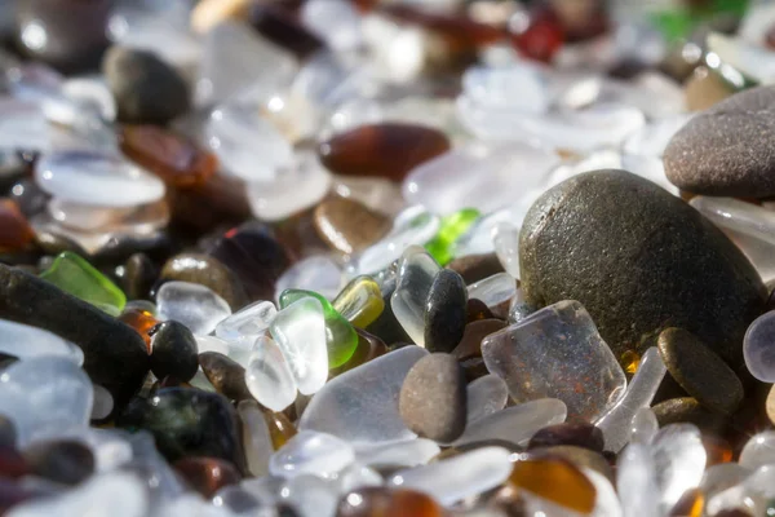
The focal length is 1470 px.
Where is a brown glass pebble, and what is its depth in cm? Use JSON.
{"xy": [382, 150], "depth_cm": 23.3}
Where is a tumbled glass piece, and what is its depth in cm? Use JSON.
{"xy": [479, 177], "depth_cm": 22.6}
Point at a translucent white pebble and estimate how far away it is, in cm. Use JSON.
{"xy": [96, 180], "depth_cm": 22.5}
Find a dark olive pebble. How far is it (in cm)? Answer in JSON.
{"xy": [187, 424], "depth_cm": 17.3}
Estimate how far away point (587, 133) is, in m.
0.230
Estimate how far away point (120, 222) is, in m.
0.227
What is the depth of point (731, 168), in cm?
19.3
